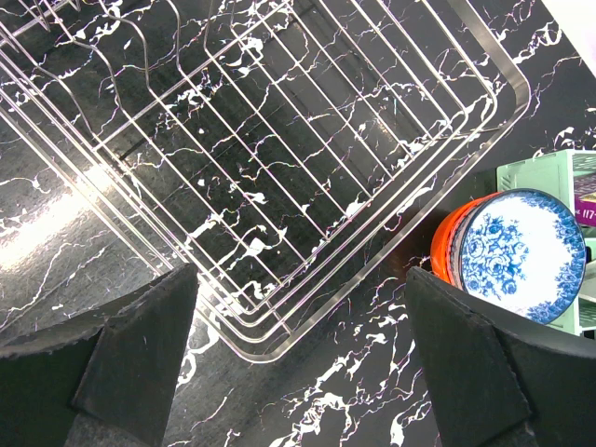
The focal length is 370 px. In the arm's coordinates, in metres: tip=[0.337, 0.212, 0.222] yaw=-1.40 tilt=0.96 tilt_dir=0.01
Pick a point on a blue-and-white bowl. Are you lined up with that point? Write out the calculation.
Blue-and-white bowl: at (520, 253)
Where the gripper would land, going straight down: (255, 262)
Offset right in the picture ≈ 0.248 m
Offset up in the picture ≈ 0.005 m
Picture right, in the arm's axes = (cos(yaw), sin(yaw)) = (cos(-1.40), sin(-1.40)) = (0.170, -0.985)
Picture up, in the arm's axes = (-sin(yaw), cos(yaw)) = (0.985, 0.170)
Move = offset right × picture right + offset up × picture up = 0.248 × (0.170, -0.985) + 0.005 × (0.985, 0.170) = (0.047, -0.243) m
Goal = tip + move = (0.337, 0.212) + (0.047, -0.243) = (0.384, -0.031) m
Distance to move = √(0.047² + (-0.243)²) = 0.248 m
Lined up (within 0.02 m)? 0.248 ≥ 0.02, so no
